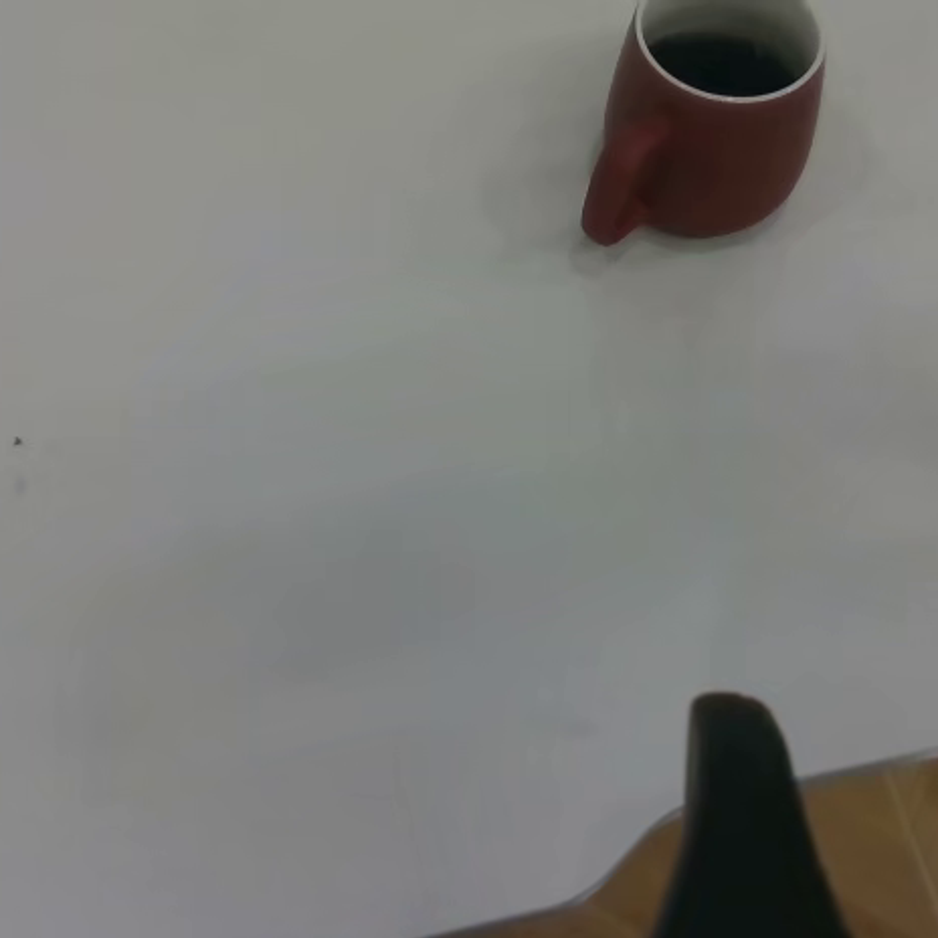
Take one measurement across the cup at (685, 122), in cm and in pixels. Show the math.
Real span ≈ 8.9 cm
Endpoints: (605, 122), (815, 122)
Span in pixels = 815 - 605 = 210 px
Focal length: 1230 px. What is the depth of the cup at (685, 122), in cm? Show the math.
Distance = focal length * real span / span in pixels = 1230 * 8.9 / 210 = 52.1 cm
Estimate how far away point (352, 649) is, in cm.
49.3
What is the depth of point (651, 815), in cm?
46.6
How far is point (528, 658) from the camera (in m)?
0.492
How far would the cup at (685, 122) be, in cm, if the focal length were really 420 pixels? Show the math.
Distance = focal length * real span / span in pixels = 420 * 8.9 / 210 = 17.8 cm
